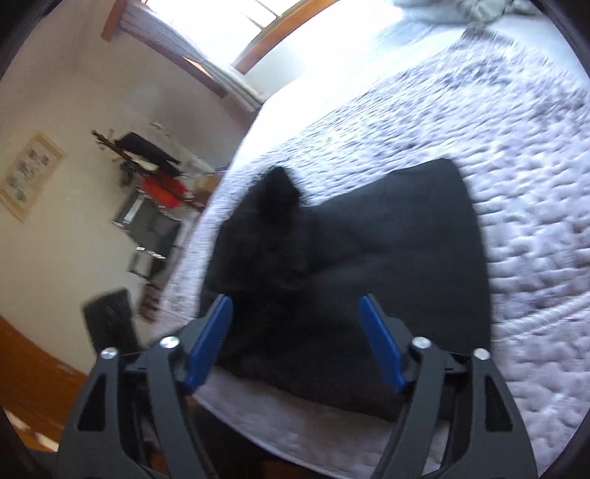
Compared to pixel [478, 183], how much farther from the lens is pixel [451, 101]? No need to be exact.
Roughly 8 cm.
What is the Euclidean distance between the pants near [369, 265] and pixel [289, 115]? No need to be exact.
Somewhere around 92 cm.
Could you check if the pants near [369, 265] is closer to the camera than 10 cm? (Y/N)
N
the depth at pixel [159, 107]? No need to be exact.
Looks like 208 cm.
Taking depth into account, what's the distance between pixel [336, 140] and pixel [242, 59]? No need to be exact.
Somewhere around 202 cm.
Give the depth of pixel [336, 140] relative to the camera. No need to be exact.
About 47 cm from the camera.
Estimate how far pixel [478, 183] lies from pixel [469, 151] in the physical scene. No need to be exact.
Straight line: 6 cm.
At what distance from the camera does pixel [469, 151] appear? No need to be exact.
Roughly 20 cm.
